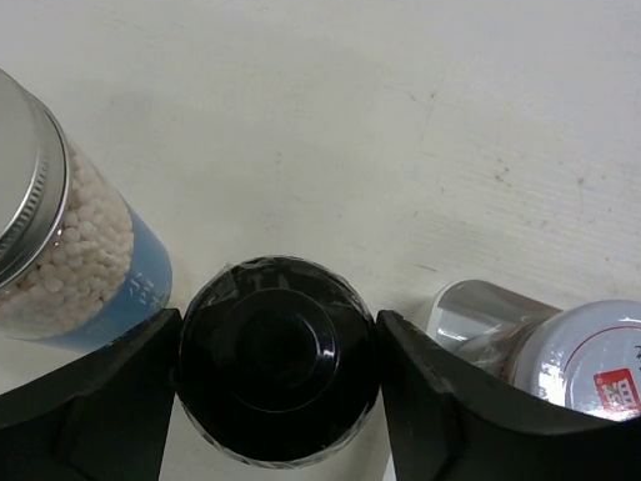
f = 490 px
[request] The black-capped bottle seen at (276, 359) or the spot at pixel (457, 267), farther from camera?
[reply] Between the black-capped bottle seen at (276, 359) and the spot at pixel (457, 267), the one lying at greater depth is the spot at pixel (457, 267).
